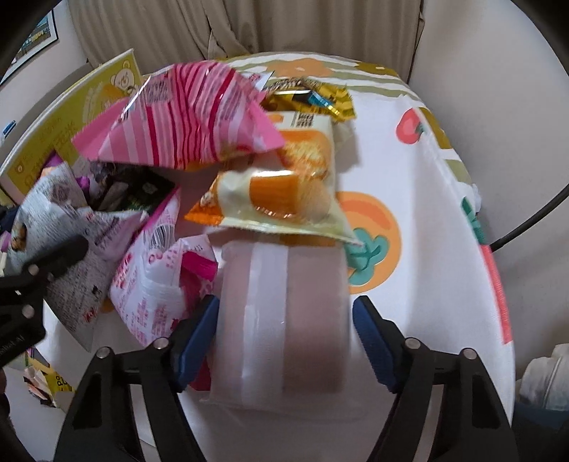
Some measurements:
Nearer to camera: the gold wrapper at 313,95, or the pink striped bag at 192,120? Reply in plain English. The pink striped bag.
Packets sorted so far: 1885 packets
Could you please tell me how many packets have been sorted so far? 1885 packets
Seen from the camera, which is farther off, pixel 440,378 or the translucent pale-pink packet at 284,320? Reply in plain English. It would be the translucent pale-pink packet at 284,320.
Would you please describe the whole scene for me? A dark gripper reaches in from the bottom and left edges over a white surface decorated with colourful printed patterns. Several wrapped packets are piled on it, including pink striped, orange and gold, and greyish ones. Beige curtain-like fabric hangs in the background.
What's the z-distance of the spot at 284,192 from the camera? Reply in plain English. 10.2 centimetres, roughly.
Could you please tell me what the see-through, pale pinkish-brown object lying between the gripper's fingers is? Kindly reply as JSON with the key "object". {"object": "translucent packet"}
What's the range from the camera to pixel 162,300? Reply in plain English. That's 8.1 centimetres.
